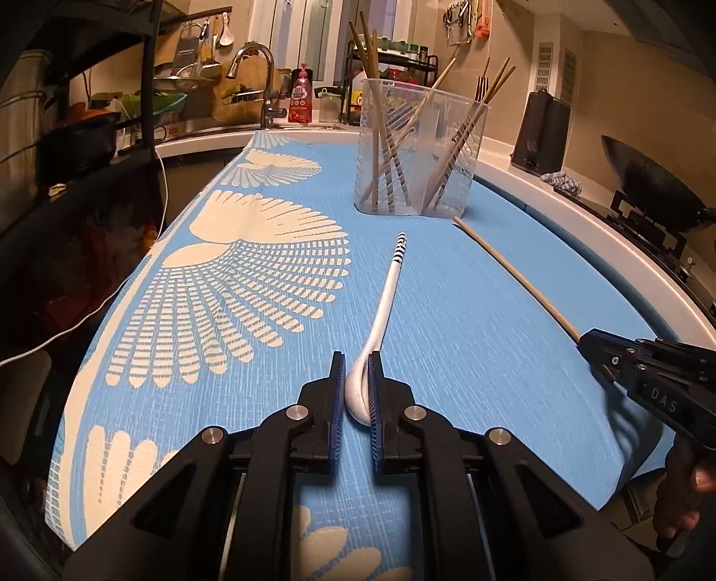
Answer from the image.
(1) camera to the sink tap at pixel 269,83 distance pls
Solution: Approximately 82.1 centimeters.
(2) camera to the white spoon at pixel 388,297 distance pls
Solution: Approximately 17.9 centimeters.
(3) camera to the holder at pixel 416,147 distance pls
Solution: Approximately 26.7 centimeters.
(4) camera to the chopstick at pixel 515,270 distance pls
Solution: Approximately 22.8 centimeters.
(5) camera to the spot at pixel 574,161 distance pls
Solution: Approximately 71.6 centimeters.
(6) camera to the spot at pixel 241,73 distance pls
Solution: Approximately 75.9 centimeters.
